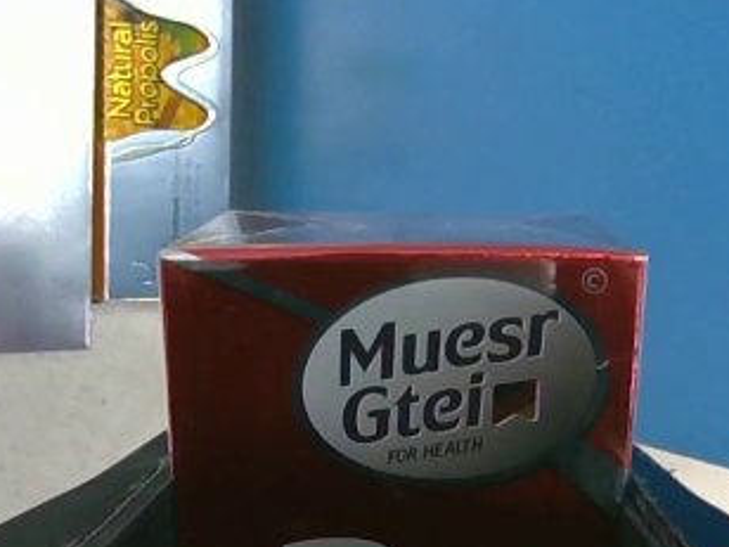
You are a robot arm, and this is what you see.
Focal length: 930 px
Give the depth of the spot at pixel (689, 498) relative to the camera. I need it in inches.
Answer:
roughly 4.1 in
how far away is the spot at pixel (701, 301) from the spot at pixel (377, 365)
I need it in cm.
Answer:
roughly 10.7 cm
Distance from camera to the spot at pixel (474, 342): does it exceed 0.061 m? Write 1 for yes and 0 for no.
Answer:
1
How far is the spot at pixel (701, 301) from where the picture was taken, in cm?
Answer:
roughly 19.0 cm
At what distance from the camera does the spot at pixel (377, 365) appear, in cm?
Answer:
roughly 10.8 cm
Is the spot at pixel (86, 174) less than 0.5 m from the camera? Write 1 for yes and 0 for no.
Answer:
1
